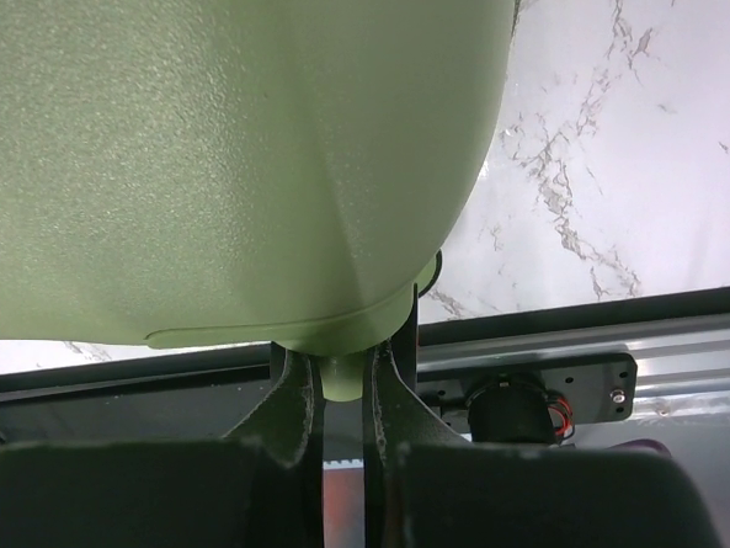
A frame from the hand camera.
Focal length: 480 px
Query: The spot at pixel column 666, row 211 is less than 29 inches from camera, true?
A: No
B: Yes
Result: B
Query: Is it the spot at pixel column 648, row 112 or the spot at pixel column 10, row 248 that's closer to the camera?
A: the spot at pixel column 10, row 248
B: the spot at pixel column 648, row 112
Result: A
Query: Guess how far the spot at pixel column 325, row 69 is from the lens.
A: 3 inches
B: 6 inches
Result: A
